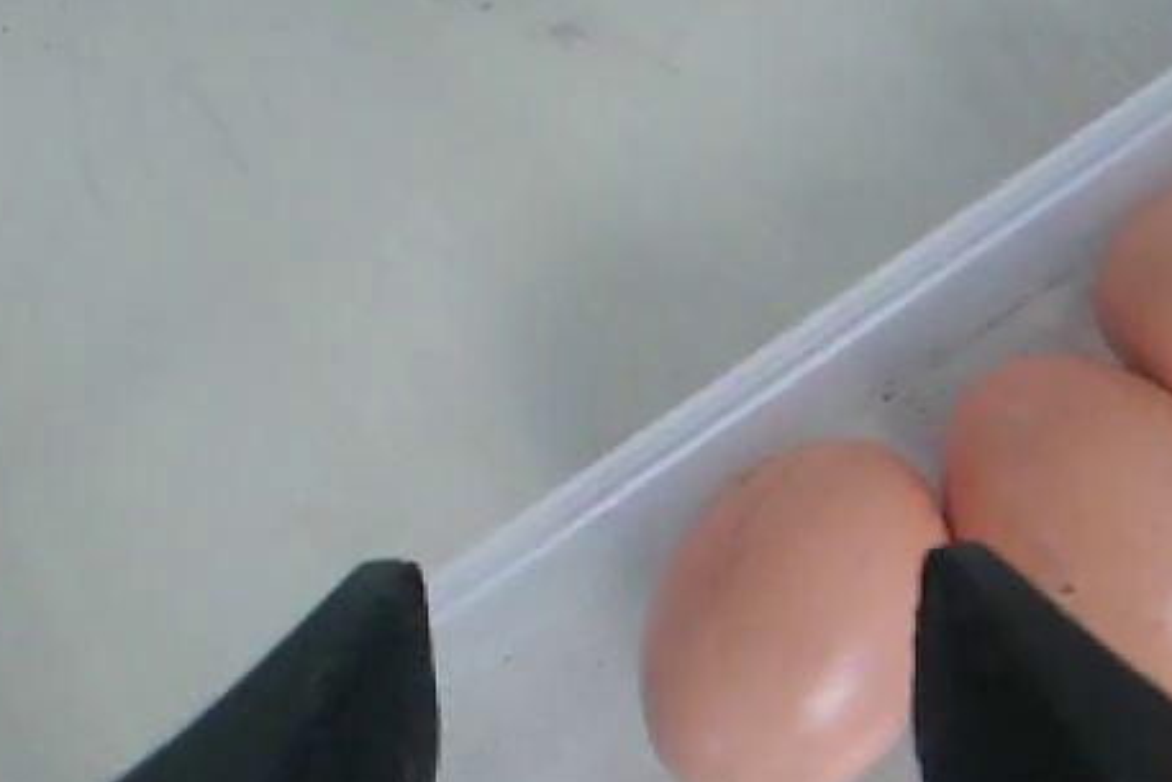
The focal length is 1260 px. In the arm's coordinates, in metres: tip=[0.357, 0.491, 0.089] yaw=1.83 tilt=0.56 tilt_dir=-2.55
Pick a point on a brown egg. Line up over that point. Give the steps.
Brown egg: pixel (786, 626)
Going straight down, the gripper lands at: (742, 601)
Offset right in the image ≈ 0.007 m
Offset up in the image ≈ -0.003 m
Image right, in the arm's axes = (cos(yaw), sin(yaw)) = (cos(1.83), sin(1.83)) = (-0.256, 0.967)
Image up, in the arm's axes = (-sin(yaw), cos(yaw)) = (-0.967, -0.256)
Move = offset right × image right + offset up × image up = 0.007 × (-0.256, 0.967) + (-0.003) × (-0.967, -0.256) = (0.001, 0.008) m
Goal = tip + move = (0.357, 0.491) + (0.001, 0.008) = (0.358, 0.499) m
Distance to move = √(0.001² + 0.008²) = 0.008 m
Lined up before moving (within 0.02 m)? 0.008 < 0.02, so yes
